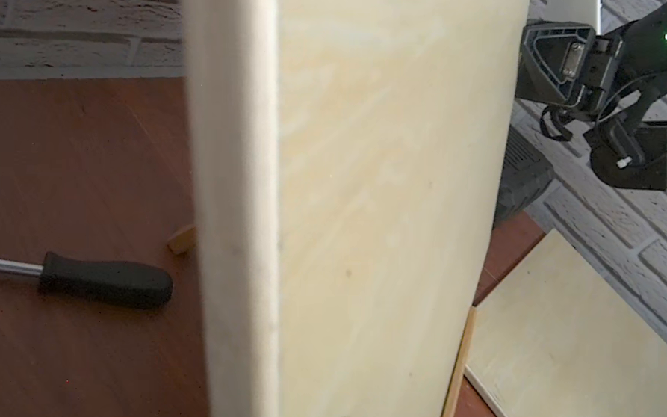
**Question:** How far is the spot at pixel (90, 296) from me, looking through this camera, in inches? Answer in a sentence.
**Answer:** The spot at pixel (90, 296) sits about 12.8 inches away.

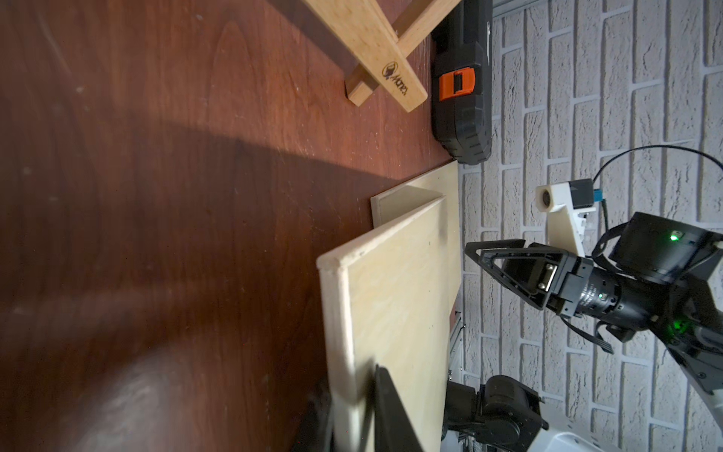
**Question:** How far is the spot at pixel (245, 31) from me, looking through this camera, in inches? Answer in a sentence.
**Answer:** The spot at pixel (245, 31) sits about 4.9 inches away.

